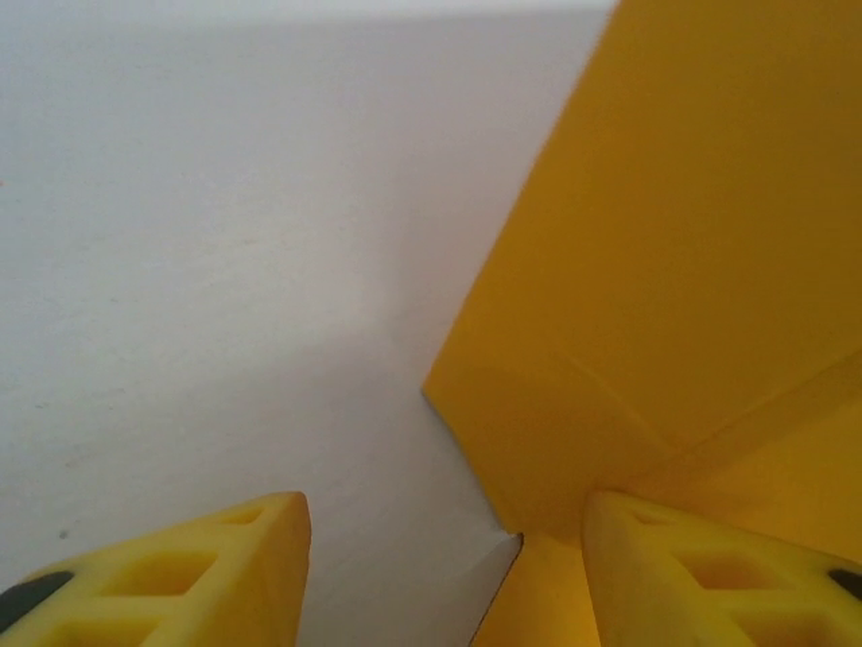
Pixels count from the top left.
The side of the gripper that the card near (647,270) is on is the right.
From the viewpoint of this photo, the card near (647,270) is 66 millimetres away.
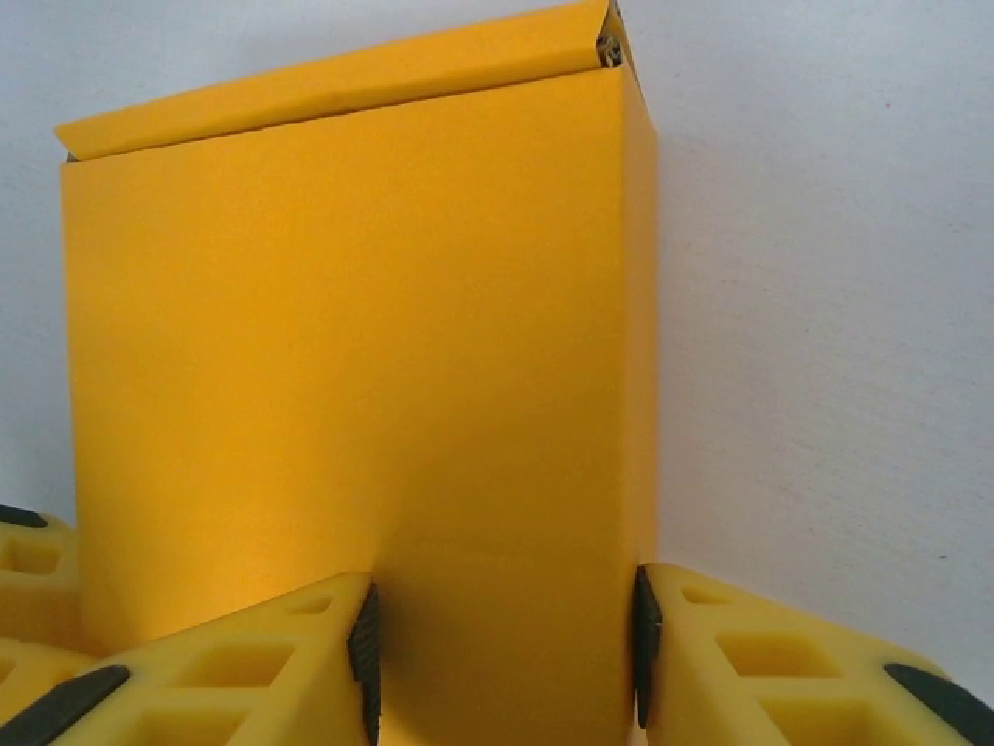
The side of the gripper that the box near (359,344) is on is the left.
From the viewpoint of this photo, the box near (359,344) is 87 millimetres away.
